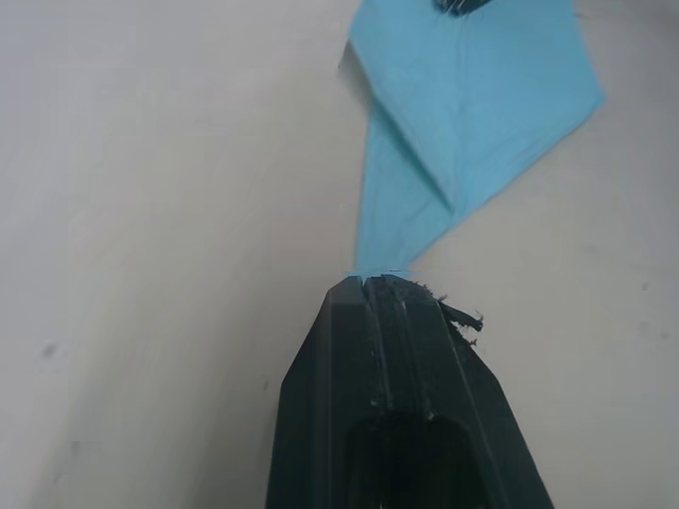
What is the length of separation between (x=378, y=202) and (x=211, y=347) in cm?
5.9

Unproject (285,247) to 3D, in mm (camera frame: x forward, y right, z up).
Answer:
(122, -16, 2)

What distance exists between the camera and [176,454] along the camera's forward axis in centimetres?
9.6

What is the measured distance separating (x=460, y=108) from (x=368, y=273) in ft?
0.214

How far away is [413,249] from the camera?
111mm

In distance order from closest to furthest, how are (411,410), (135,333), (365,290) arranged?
(411,410)
(365,290)
(135,333)

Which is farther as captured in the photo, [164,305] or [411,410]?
[164,305]

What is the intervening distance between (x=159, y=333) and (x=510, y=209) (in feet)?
0.356

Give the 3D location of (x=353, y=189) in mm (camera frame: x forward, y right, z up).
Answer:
(126, 4, 19)

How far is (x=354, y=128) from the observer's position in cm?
13.8

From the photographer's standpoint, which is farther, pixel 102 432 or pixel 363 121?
pixel 363 121

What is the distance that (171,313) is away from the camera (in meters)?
0.114

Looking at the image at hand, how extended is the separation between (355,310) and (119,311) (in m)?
0.078

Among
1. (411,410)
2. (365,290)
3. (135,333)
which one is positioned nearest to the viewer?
(411,410)

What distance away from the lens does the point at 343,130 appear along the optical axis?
0.455 feet

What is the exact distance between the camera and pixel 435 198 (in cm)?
11.7

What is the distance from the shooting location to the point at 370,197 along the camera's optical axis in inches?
4.53

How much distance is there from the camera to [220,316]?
113 millimetres

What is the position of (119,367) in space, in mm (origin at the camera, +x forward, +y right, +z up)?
(107, -57, -30)

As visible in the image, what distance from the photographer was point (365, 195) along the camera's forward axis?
0.116 metres

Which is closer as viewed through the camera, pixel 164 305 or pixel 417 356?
pixel 417 356

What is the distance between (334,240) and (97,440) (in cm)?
7.7

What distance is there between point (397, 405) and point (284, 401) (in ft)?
0.063
